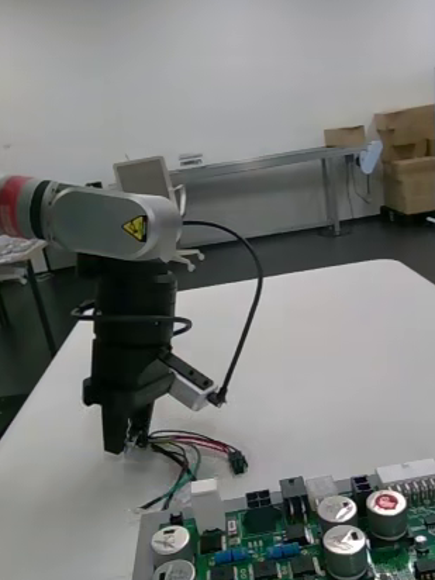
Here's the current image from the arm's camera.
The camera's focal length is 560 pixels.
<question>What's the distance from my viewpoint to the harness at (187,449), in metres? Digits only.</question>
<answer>0.61</answer>
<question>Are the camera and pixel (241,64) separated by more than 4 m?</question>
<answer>yes</answer>
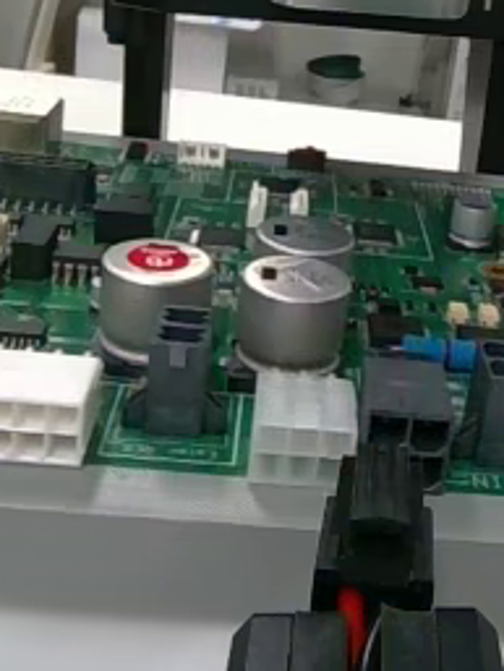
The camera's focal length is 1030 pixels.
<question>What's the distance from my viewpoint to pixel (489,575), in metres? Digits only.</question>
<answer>0.14</answer>
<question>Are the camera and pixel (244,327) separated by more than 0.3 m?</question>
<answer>no</answer>
